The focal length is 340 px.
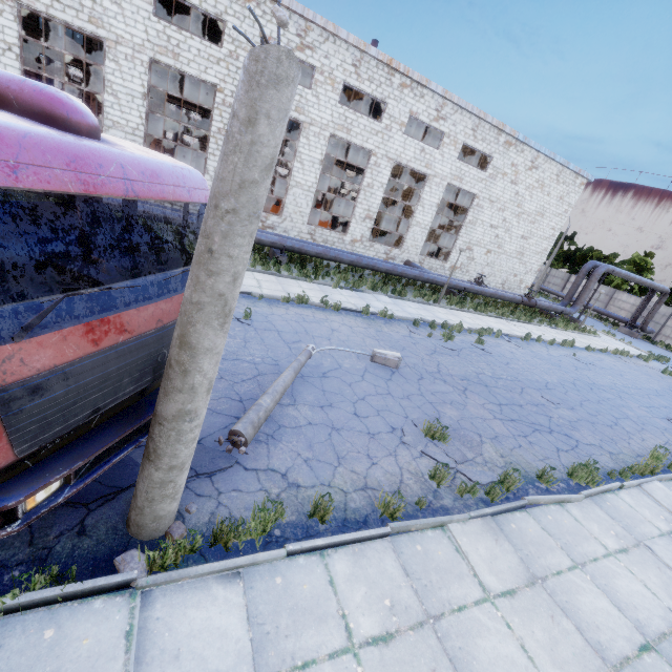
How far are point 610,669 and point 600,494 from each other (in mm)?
4005

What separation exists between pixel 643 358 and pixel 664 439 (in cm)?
1632

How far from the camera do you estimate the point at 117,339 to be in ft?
9.34

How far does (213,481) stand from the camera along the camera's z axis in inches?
181

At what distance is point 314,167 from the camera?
19547 mm

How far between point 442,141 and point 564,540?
2278cm

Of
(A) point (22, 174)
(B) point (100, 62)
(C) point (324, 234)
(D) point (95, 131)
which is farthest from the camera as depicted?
(B) point (100, 62)

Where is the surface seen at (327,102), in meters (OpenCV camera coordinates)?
(-0.48, -12.69, 18.25)

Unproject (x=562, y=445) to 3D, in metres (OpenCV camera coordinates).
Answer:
(5.75, 2.79, 8.54)

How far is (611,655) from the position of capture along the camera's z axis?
160 inches

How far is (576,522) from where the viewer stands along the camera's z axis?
6.07m

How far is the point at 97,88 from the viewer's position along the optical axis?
90.2 ft

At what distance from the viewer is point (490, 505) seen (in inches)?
228

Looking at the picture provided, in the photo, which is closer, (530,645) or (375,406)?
(530,645)

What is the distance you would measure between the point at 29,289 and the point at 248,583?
393cm

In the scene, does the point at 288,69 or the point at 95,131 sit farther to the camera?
the point at 95,131

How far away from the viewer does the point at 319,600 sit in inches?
144

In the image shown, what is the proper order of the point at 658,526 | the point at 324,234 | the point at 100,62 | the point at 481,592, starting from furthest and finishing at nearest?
the point at 100,62
the point at 324,234
the point at 658,526
the point at 481,592

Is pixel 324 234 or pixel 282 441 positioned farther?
pixel 324 234

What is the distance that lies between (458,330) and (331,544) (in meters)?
12.8

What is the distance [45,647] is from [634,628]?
6741mm

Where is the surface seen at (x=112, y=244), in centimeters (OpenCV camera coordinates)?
(-283, -117, 427)

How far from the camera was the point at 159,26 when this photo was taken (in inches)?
576
